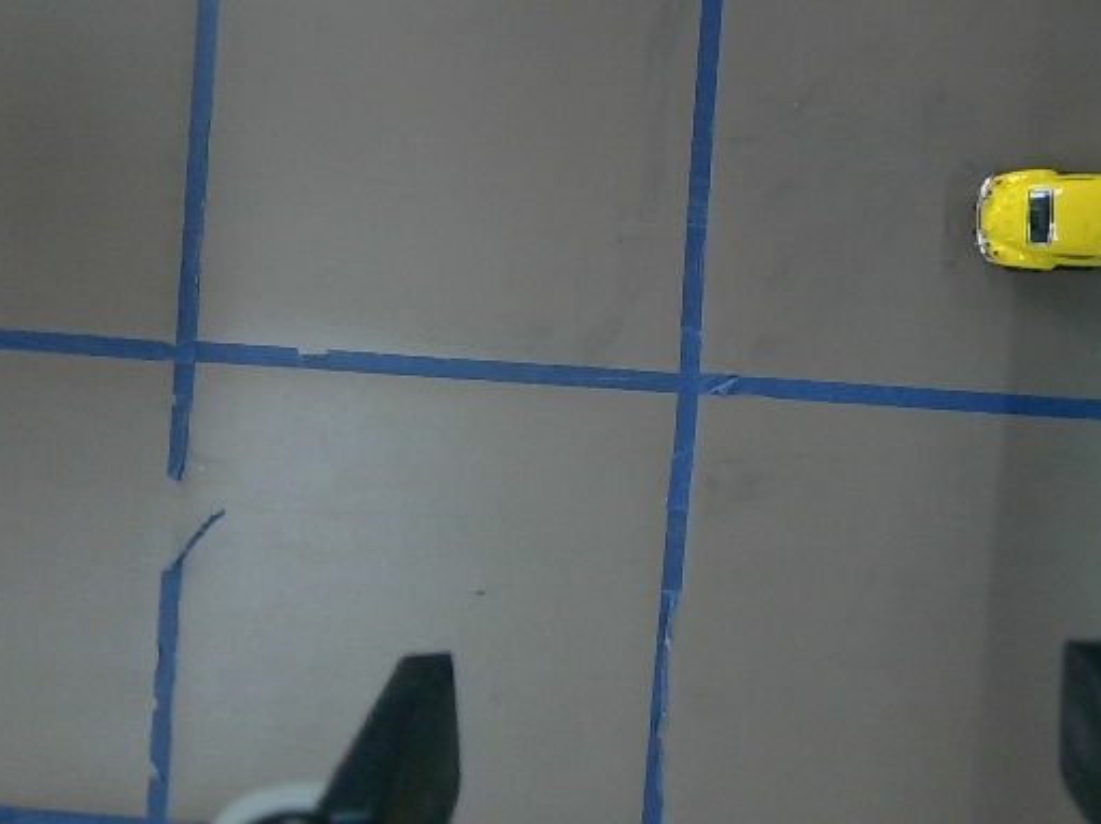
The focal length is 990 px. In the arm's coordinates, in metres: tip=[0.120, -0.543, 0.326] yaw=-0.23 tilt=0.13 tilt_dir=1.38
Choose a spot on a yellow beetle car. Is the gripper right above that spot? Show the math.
Yellow beetle car: at (1039, 217)
Going straight down, the gripper lands at: (710, 450)
Error right in the image: about 0.152 m
Error up in the image: about 0.109 m
Image right, in the arm's axes = (cos(yaw), sin(yaw)) = (cos(-0.23), sin(-0.23)) = (0.974, -0.228)
Image up, in the arm's axes = (-sin(yaw), cos(yaw)) = (0.228, 0.974)
Move = error right * image right + error up * image up = 0.152 * (0.974, -0.228) + 0.109 * (0.228, 0.974) = (0.173, 0.072) m
Target = tip + move = (0.120, -0.543) + (0.173, 0.072) = (0.293, -0.471) m
Length of the move = sqrt(0.173^2 + 0.072^2) = 0.187 m
Lined up (within 0.02 m)? 0.187 >= 0.02, so no
